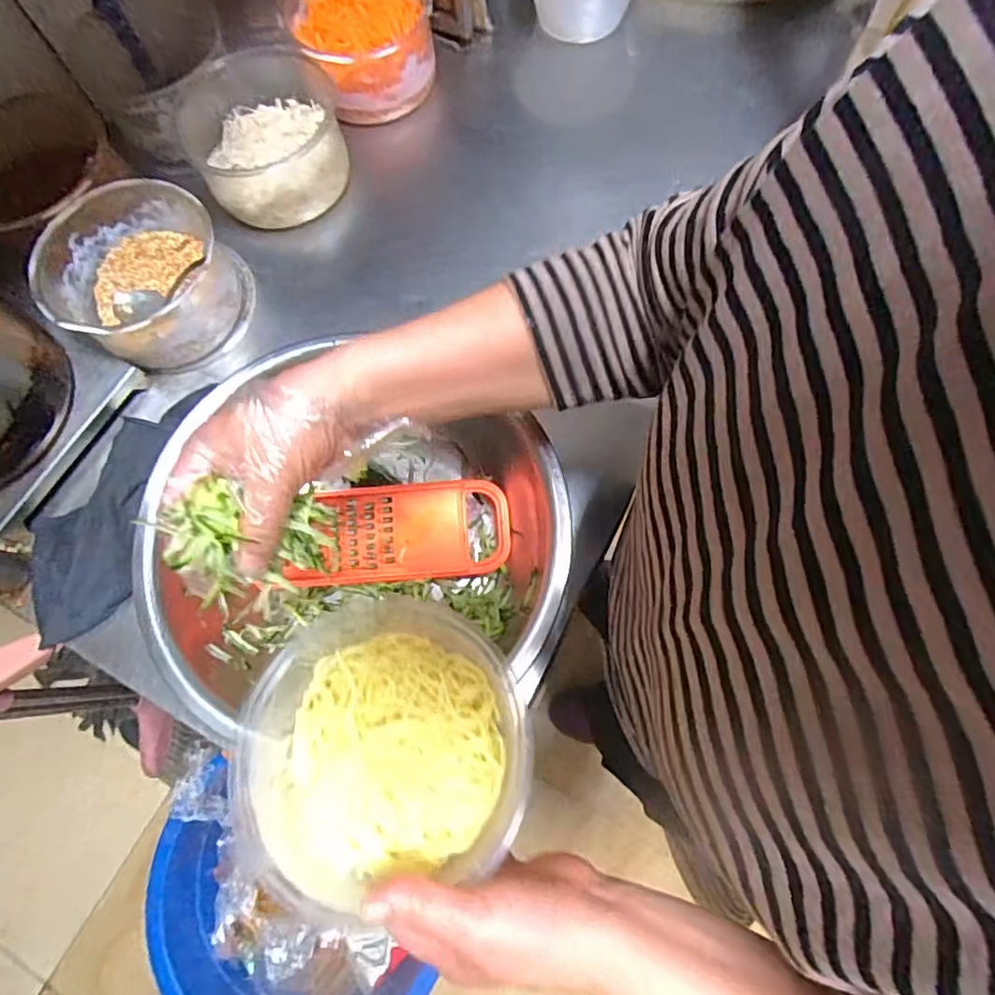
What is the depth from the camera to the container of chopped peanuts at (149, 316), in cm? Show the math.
Edges: (28, 281), (255, 281)
Real span across the line of sight ~ 23.7 cm
Apparent span = 255 - 28 = 227 px
Focal length ~ 570 px
Depth = focal length * real span / apparent span = 570 * 23.7 / 227 = 59.5 cm
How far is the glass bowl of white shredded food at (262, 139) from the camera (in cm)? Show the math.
Edges: (263, 47), (263, 230)
Real span across the line of sight ~ 20.7 cm
Apparent span = 230 - 47 = 183 px
Depth = focal length * real span / apparent span = 570 * 20.7 / 183 = 64.5 cm
